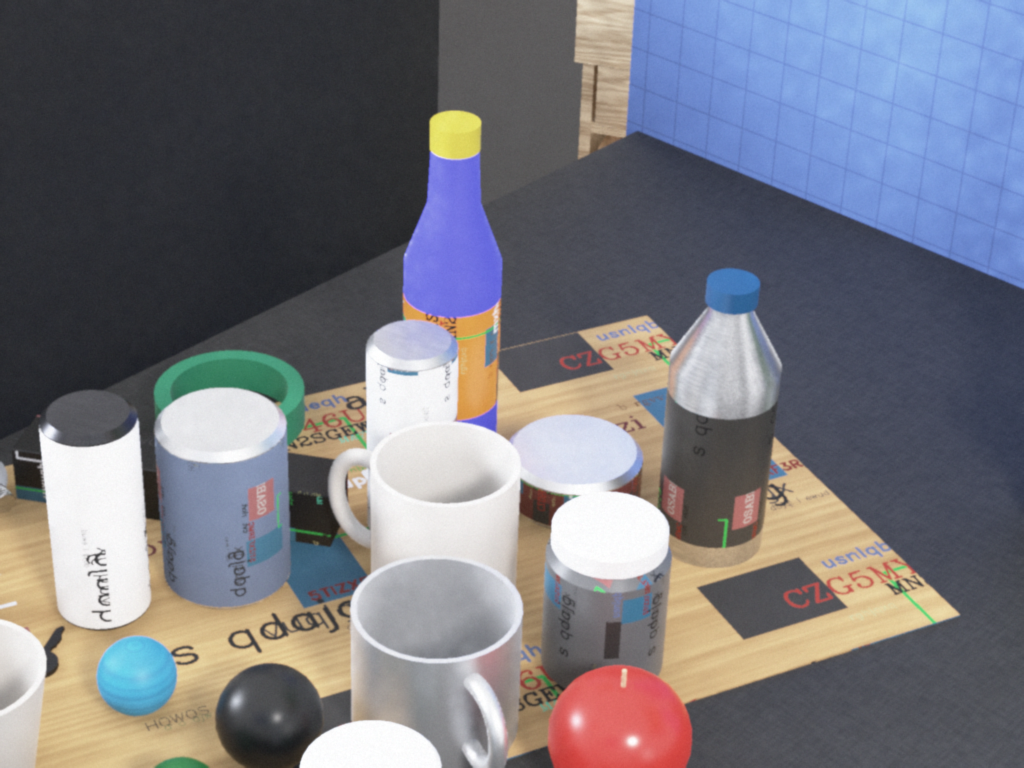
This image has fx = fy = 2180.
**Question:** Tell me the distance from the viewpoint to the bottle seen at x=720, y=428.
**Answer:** 1.25 m

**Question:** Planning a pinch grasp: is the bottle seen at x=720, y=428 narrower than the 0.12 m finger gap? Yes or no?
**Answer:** yes

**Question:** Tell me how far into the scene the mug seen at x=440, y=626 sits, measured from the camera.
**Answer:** 1.20 m

